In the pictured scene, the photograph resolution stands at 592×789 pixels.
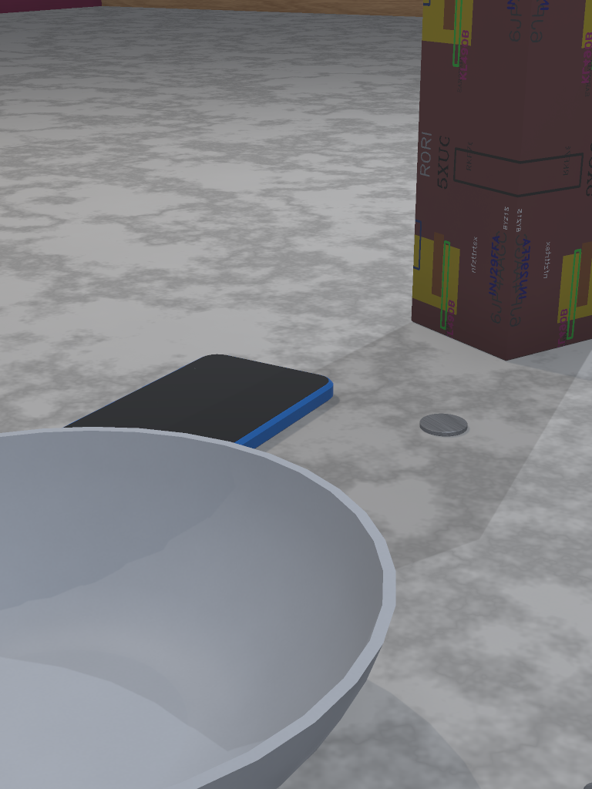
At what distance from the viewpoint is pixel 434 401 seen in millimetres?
499

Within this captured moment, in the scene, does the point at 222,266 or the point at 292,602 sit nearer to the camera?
the point at 292,602

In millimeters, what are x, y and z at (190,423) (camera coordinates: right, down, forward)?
(-43, 12, 456)

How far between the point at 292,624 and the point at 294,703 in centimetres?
3.0

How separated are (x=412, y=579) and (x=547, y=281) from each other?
9.11 inches

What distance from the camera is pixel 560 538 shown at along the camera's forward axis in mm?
385

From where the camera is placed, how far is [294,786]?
0.27 metres

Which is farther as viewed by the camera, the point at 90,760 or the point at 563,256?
the point at 563,256

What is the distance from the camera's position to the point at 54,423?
477 millimetres

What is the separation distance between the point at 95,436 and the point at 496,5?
286 mm

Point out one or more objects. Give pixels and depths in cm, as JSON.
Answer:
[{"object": "coin", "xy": [443, 424], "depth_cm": 46.9}]

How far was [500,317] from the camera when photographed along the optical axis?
542 millimetres

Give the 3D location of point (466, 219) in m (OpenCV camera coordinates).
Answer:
(0.083, -0.085, 0.548)

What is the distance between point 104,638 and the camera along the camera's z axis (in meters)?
0.32

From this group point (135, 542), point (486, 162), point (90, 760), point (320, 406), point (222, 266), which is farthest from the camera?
point (222, 266)

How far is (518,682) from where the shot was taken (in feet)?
1.02

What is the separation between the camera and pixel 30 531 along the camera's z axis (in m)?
0.34

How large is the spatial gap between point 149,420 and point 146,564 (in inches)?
5.13
